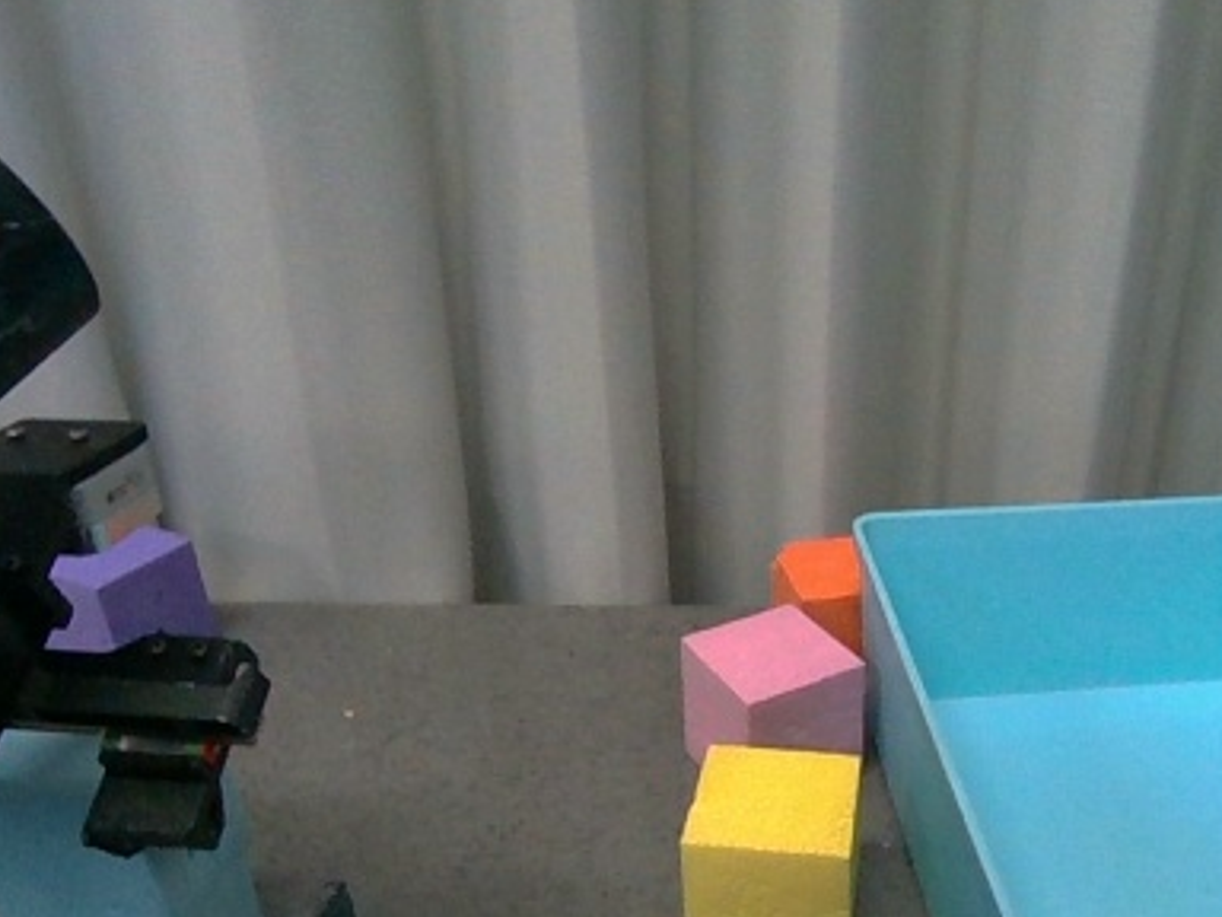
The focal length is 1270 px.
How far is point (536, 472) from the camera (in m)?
0.700
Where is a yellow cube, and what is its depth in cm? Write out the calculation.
Pixel: (771, 826)
Opposite edges: (684, 857), (855, 870)
Size in pixels = √((855 - 684)² + (870 - 857)²) = 171 px
Physical size ≈ 5.9 cm
Distance = focal length × physical size / size in pixels = 1270 × 5.9 / 171 = 43.8 cm
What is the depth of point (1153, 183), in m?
0.611
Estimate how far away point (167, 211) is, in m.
0.622
